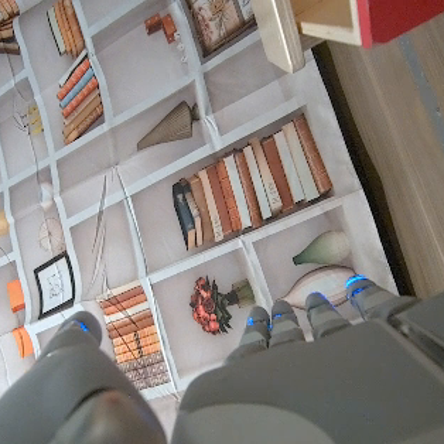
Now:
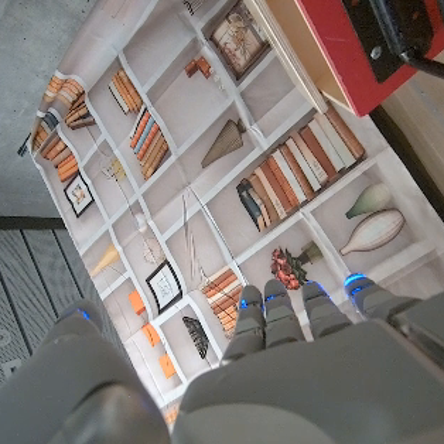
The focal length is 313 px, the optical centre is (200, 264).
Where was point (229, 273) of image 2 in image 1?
[138, 291]
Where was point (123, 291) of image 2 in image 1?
[2, 277]
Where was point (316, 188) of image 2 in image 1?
[265, 216]
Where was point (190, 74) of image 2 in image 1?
[150, 31]
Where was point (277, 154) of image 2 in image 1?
[230, 161]
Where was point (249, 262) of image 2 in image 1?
[166, 284]
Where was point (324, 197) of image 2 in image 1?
[272, 229]
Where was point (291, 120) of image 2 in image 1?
[255, 124]
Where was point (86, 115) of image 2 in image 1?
[11, 39]
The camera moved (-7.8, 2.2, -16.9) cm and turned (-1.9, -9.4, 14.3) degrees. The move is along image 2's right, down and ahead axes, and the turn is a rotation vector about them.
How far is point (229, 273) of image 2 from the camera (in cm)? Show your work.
In image 1: (138, 291)
Lens distortion: small
Without the rotation = (138, 291) rotated by (1.9, 9.4, -14.3) degrees = (197, 288)
Parallax in x = 197 − 229 = -32 px
Pixels from centre = 197 − 200 = -3 px
Depth = (focal length × move right − pixels from centre × move ahead) / parallax = (313 × (-7.8) − (-3) × (-16.9)) / (-32) = (-2441.4 − 50.7) / (-32) = -2492.1 / (-32) = 77.9 cm
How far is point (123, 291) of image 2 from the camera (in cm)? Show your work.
In image 1: (2, 277)
Lens distortion: small
Without the rotation = (2, 277) rotated by (1.9, 9.4, -14.3) degrees = (75, 304)
Parallax in x = 75 − 123 = -48 px
Pixels from centre = 75 − 200 = -125 px
Depth = (focal length × move right − pixels from centre × move ahead) / parallax = (313 × (-7.8) − (-125) × (-16.9)) / (-48) = (-2441.4 − 2112.5) / (-48) = -4553.9 / (-48) = 94.9 cm
